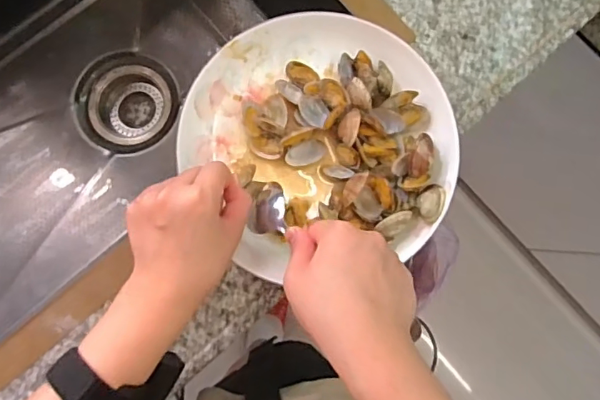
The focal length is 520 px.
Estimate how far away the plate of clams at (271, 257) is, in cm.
42.9
